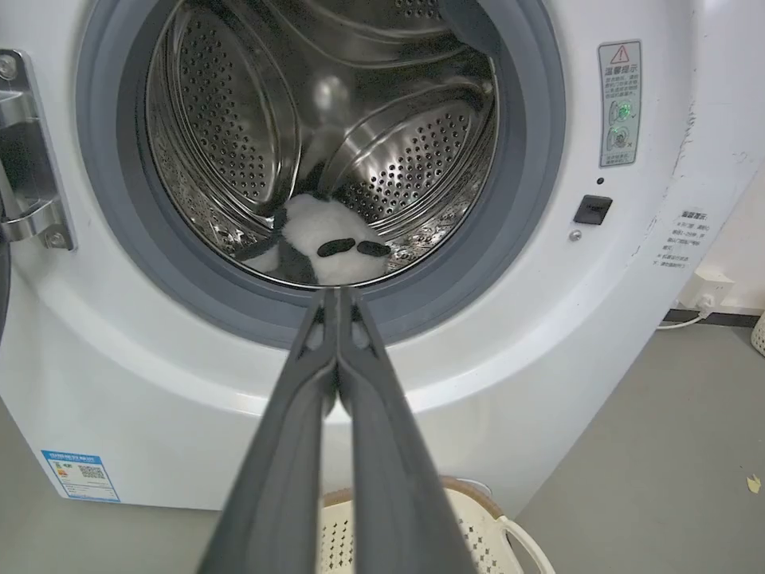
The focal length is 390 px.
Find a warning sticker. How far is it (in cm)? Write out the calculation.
Location: (617, 54)
Edge pixels: (620, 42), (621, 164)
Span in the image = sqrt((621 - 620)^2 + (164 - 42)^2) = 122 px
True span ≈ 8.0 cm
Distance = focal length * true span / span in the image = 390 * 8.0 / 122 = 25.6 cm
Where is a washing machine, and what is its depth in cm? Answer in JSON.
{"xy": [85, 138], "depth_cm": 26.4}
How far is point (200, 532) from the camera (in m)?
0.512
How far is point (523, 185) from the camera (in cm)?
28.1
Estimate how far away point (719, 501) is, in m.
0.610
